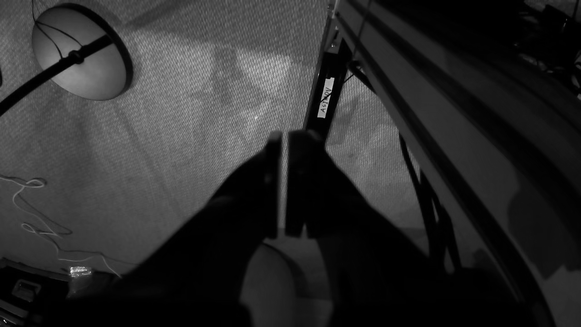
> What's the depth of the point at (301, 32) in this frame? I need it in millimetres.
Roughly 520 millimeters
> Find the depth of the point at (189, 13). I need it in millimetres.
Roughly 512 millimeters
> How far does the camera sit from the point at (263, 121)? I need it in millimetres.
Roughly 646 millimeters
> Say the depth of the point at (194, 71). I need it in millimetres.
Roughly 586 millimeters
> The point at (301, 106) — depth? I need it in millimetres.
Roughly 613 millimeters
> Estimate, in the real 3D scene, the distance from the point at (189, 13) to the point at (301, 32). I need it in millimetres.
Roughly 237 millimeters
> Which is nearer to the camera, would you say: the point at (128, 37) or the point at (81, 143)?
The point at (128, 37)
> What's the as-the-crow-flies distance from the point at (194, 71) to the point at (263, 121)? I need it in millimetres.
Roughly 200 millimeters
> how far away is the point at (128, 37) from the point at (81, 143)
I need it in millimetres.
Roughly 397 millimeters
